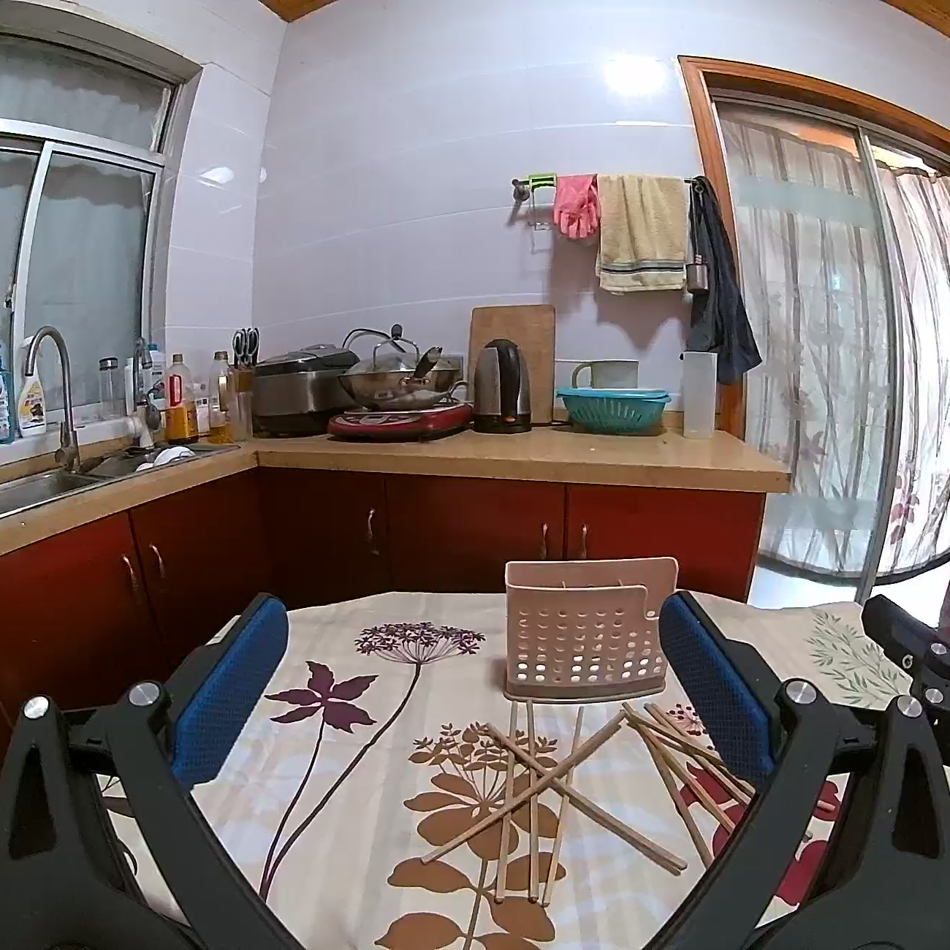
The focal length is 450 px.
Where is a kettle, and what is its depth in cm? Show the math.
Position in the image: (501, 370)
Endpoints: (473, 386), (529, 386)
Apparent size = 529 - 473 = 56 px
Real size: about 13.8 cm
Depth = focal length * real size / apparent size = 450 * 13.8 / 56 = 110.9 cm
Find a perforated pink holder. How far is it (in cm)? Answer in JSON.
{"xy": [582, 621], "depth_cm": 41.3}
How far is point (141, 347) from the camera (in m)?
1.002
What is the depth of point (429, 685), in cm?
47.3
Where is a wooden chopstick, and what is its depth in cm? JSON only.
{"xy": [554, 856], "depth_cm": 24.4}
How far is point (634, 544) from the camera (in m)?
0.774
